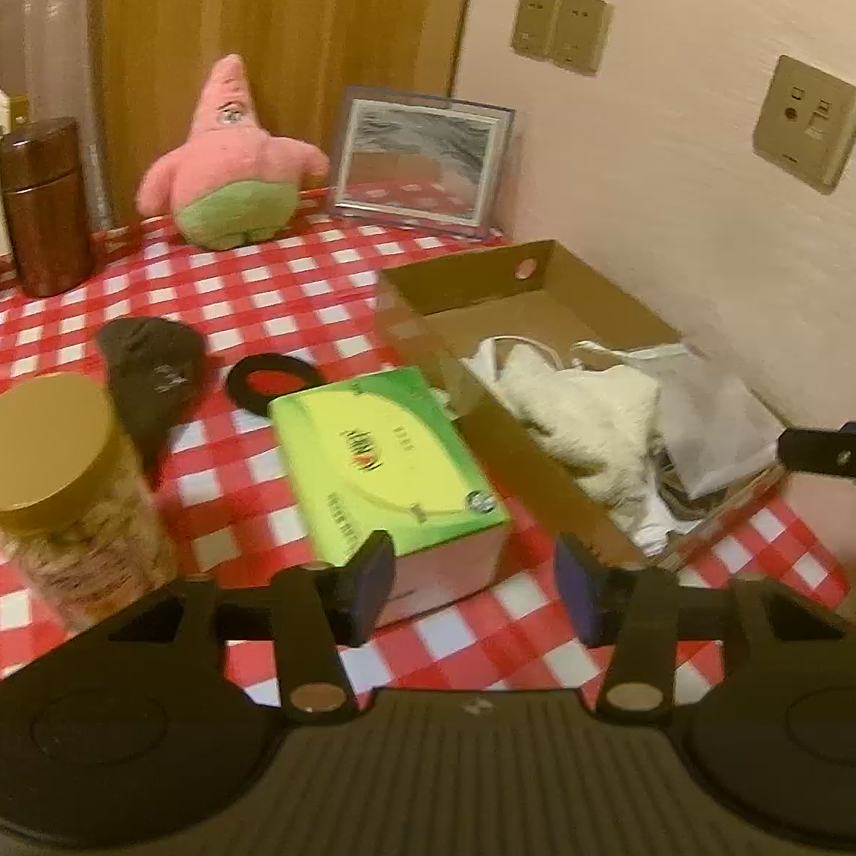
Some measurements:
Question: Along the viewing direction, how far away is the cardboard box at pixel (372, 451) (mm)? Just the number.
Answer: 286

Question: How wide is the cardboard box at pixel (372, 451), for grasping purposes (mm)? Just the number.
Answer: 95

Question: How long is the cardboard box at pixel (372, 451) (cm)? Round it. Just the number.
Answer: 15

